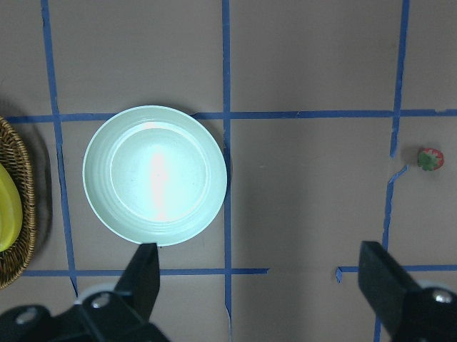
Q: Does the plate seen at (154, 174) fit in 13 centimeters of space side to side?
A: no
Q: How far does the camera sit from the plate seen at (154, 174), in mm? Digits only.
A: 476
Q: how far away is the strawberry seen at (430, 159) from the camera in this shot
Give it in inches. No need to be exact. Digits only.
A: 18
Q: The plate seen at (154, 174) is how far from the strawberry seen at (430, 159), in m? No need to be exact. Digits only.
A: 0.38
